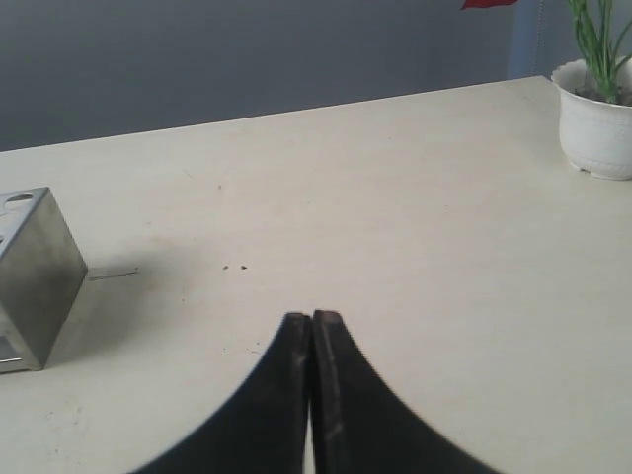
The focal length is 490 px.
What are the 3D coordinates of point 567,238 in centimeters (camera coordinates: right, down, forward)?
(20.1, 1.8, 39.2)

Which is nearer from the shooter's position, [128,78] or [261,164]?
[261,164]

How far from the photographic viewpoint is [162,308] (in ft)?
1.250

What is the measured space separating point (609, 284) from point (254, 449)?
0.357 metres

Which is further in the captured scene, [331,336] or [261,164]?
[261,164]

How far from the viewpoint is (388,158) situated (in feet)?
1.743

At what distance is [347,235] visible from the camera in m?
0.429

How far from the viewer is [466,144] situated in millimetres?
536

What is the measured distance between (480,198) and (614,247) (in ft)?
0.371

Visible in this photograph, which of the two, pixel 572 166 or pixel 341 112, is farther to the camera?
pixel 341 112

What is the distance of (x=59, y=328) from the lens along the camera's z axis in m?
0.374

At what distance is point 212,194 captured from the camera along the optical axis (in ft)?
1.681

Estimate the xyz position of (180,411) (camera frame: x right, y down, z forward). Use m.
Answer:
(-0.084, 0.122, 0.305)

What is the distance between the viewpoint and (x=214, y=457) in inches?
2.42

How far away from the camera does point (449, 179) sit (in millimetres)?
483

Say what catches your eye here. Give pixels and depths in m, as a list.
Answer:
- green plant (597,119): 0.424 m

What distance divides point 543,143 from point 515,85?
0.538 ft

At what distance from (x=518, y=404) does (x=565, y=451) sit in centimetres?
3.2
